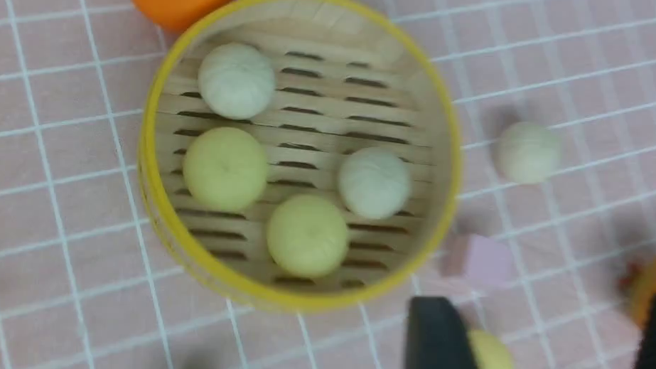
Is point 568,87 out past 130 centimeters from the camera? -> No
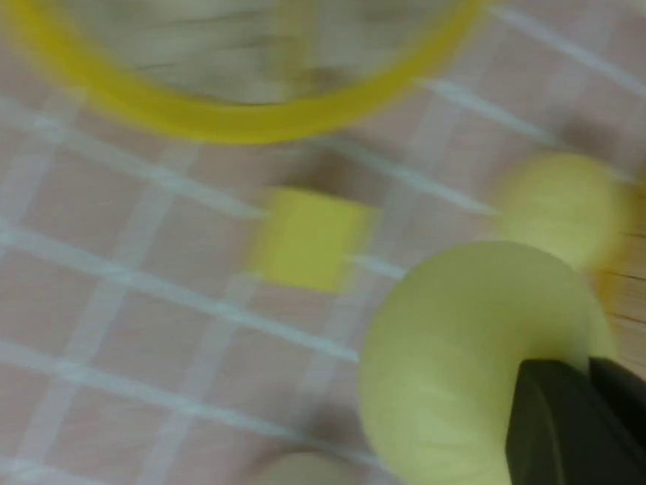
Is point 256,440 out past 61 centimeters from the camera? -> No
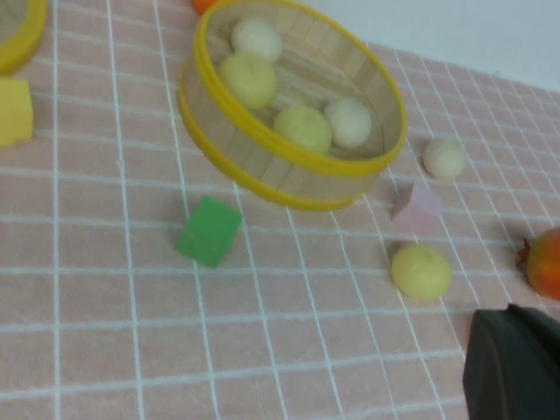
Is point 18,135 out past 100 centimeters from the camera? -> No
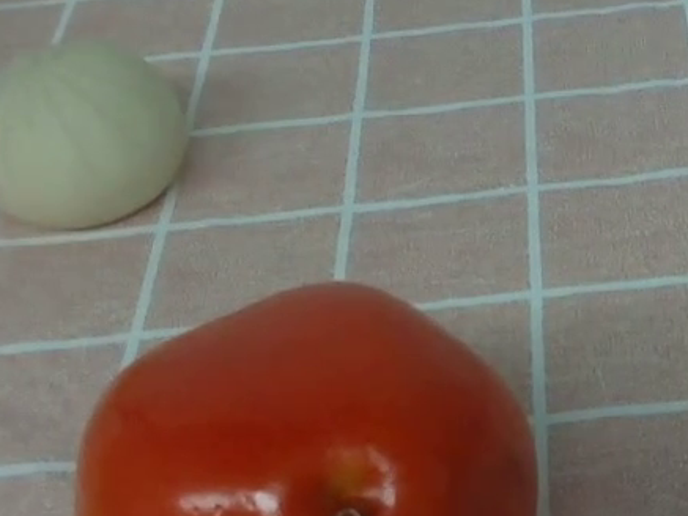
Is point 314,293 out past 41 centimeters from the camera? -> No
